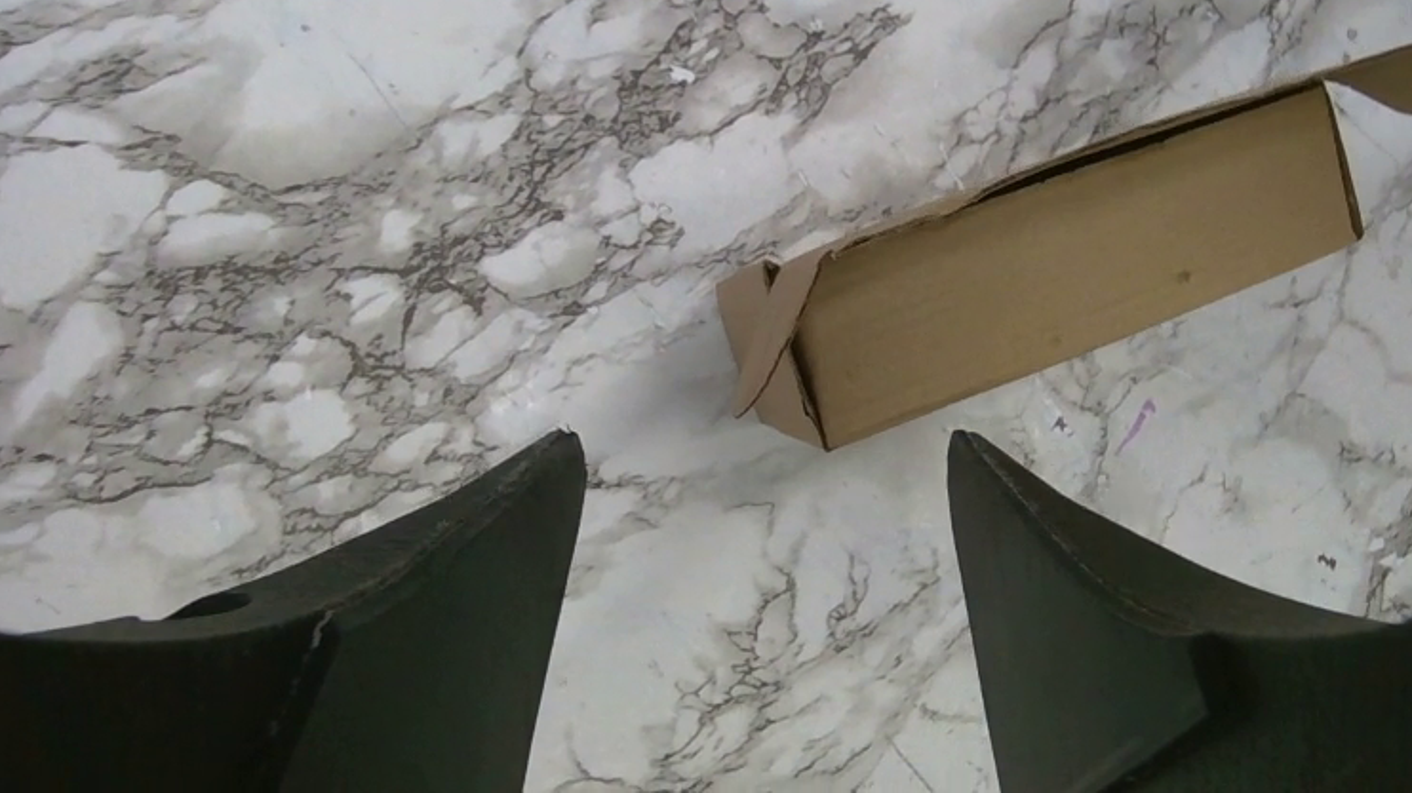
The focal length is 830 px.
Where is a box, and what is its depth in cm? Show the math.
Pixel: (1072, 270)
Edge pixels: (1090, 147), (1152, 325)
Size in the image = sqrt((1152 - 1090)^2 + (325 - 147)^2) = 188 px
Real size ≈ 5.2 cm
Distance = focal length * real size / size in the image = 830 * 5.2 / 188 = 23.0 cm
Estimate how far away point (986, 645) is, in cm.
12.1
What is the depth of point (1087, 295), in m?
0.223
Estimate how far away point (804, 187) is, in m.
0.305
